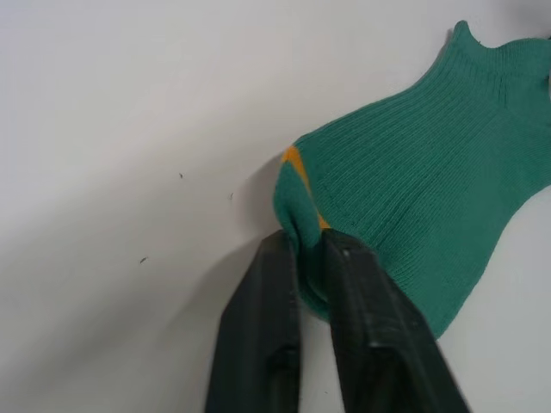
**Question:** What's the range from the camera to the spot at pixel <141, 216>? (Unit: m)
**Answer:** Close to 0.094 m.

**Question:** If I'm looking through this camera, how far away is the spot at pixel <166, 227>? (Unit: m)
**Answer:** About 0.096 m.

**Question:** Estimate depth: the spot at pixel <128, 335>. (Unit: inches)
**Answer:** The depth is 3.3 in.

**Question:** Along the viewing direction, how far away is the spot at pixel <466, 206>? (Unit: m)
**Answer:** The spot at pixel <466, 206> sits about 0.137 m away.

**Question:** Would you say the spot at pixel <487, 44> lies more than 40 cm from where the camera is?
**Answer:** Nope.

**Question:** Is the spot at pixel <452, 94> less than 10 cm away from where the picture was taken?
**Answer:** Nope.

